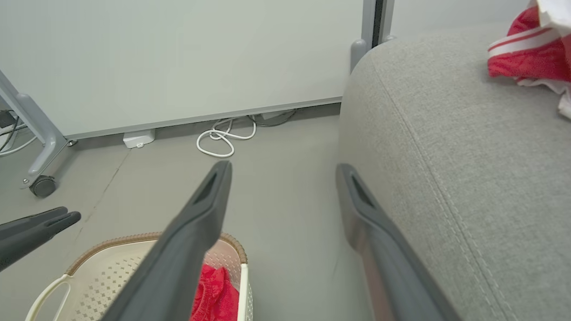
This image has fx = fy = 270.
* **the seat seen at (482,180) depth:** 0.191 metres.
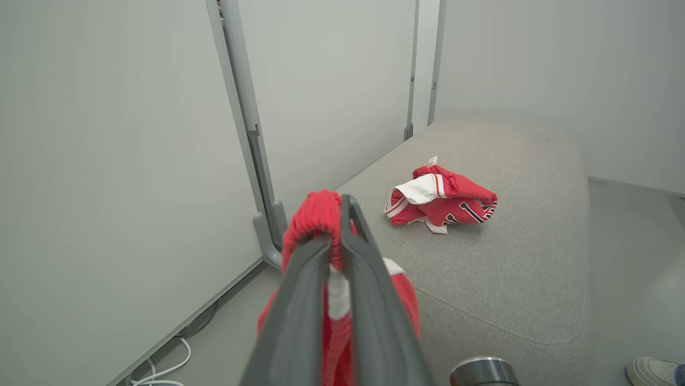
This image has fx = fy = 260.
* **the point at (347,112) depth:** 1.022 metres.
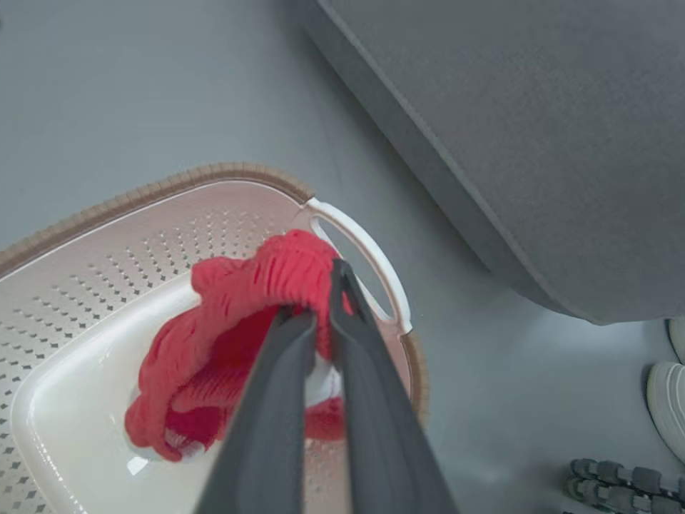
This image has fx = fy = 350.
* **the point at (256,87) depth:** 0.433 metres.
